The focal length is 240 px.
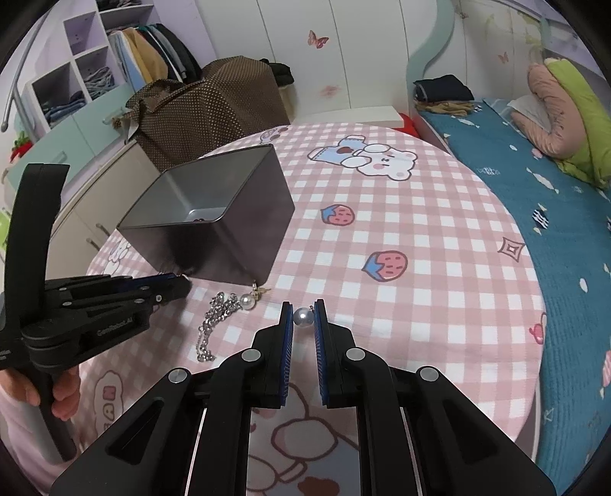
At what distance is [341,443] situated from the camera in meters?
0.095

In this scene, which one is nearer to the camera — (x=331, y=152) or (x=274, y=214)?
(x=274, y=214)

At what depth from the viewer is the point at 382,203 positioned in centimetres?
20.2

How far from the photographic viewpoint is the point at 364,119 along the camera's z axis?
1.114 metres

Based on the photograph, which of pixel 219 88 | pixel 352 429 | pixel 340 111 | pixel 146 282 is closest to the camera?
pixel 352 429

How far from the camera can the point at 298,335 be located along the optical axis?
145 millimetres

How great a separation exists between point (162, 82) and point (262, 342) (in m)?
1.327

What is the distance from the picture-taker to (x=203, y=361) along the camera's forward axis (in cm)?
14.6

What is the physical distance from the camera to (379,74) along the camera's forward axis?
1067 millimetres

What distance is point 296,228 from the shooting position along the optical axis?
208 millimetres

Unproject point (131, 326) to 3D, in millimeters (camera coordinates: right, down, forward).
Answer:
(-100, 43, 108)

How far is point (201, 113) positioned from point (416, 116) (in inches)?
44.76

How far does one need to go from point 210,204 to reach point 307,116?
1.349 meters

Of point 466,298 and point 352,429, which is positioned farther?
point 466,298

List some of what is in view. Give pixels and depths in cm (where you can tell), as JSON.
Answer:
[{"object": "chain", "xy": [210, 324]}, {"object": "pearl earring", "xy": [303, 317], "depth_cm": 12.0}, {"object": "blue cover", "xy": [554, 214]}, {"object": "brown dotted bag", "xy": [206, 111], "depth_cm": 66.5}, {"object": "tin", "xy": [229, 237], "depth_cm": 13.8}]

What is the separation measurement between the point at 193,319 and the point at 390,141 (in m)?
0.304

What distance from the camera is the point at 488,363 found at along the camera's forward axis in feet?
0.313

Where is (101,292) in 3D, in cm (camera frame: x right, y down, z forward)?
(-16.7, 3.2, 14.2)
